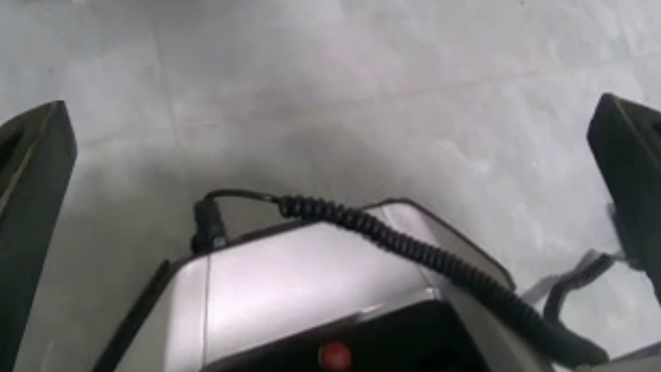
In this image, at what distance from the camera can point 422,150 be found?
95.4 cm

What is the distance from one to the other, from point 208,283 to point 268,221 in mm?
85

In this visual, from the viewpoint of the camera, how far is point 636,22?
116.8 centimetres

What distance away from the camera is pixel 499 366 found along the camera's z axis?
0.65m

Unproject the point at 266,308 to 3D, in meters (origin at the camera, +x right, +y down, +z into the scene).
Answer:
(-0.055, 0.102, 0.581)

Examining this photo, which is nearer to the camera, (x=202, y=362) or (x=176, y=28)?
(x=202, y=362)

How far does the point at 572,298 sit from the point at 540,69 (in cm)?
33.9

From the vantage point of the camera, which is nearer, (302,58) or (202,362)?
(202,362)

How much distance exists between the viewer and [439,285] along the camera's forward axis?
669 mm

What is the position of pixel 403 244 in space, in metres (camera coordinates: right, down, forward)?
(0.064, 0.053, 0.641)

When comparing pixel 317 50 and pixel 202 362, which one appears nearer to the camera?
pixel 202 362

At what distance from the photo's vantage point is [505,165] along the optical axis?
1.01 metres

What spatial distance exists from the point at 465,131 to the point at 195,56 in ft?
1.28

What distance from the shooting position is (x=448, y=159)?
3.179 ft

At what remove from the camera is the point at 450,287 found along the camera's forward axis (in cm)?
66.9

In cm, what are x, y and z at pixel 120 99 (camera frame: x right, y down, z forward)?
(-24.6, -10.1, 79.2)

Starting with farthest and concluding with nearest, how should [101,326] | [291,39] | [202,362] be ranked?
[291,39] → [101,326] → [202,362]

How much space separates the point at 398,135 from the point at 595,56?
0.39 metres

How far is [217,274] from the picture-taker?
0.57m

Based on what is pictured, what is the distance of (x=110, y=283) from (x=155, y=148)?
0.16 metres

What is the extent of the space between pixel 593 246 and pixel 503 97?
25.6 centimetres

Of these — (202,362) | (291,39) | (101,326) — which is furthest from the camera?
(291,39)

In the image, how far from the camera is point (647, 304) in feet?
3.52
